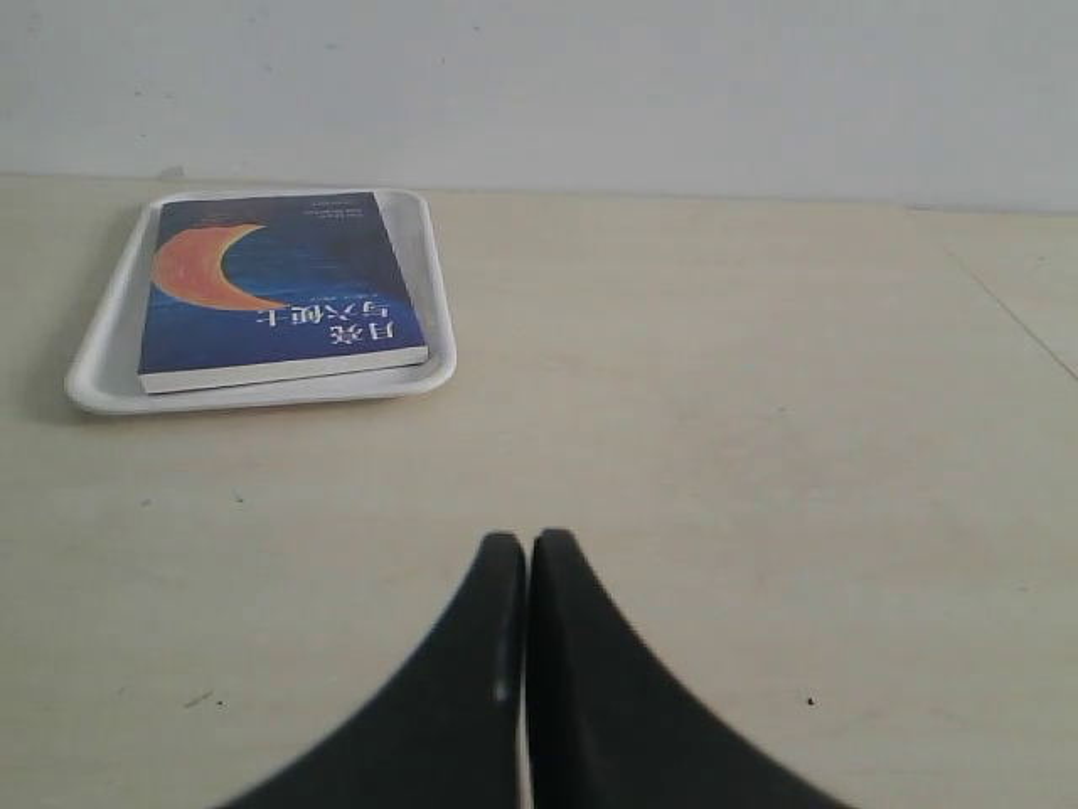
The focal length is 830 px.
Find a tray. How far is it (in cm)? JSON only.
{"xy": [103, 383], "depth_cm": 43.3}
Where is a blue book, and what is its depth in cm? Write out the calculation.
Pixel: (275, 287)
Endpoints: (148, 299), (401, 273)
Size in pixels = sqrt((401 - 148)^2 + (299 - 273)^2) = 254 px
Real size ≈ 14.7 cm
Depth = focal length * real size / size in pixels = 830 * 14.7 / 254 = 48.0 cm
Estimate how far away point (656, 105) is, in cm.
64.4
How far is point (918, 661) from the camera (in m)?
0.33
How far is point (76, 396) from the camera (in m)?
0.42
